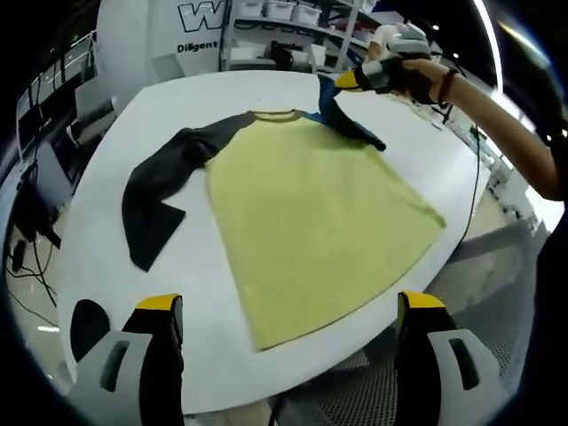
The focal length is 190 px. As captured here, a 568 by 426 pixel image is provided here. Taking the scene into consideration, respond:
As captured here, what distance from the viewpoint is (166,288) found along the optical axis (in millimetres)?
153

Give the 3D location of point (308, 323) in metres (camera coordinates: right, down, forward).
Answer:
(0.019, 0.105, 0.157)

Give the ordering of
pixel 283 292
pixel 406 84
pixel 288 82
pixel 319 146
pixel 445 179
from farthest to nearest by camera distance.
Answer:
pixel 288 82, pixel 445 179, pixel 319 146, pixel 406 84, pixel 283 292

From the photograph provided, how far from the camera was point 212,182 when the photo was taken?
0.816ft

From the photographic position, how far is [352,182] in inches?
11.67

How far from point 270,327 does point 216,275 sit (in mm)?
74

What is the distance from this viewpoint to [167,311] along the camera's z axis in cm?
7.4

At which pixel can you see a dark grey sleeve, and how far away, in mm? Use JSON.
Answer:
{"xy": [156, 195], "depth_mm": 214}

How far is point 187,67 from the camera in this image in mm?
1594

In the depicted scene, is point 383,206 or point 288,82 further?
point 288,82

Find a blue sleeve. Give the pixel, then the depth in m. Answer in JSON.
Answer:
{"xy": [342, 120], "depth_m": 0.368}

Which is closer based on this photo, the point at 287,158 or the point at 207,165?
the point at 207,165

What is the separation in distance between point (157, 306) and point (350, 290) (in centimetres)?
17.8

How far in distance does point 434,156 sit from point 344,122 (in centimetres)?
41.8

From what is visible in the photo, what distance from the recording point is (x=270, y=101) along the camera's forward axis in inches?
19.17

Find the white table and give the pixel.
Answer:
[133, 293]

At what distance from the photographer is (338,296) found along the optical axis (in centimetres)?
17.8

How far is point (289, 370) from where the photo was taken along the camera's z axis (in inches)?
4.98

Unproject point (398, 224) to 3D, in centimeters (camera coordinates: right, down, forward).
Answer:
(16.9, 1.7, 25.6)

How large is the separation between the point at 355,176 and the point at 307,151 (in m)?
0.10
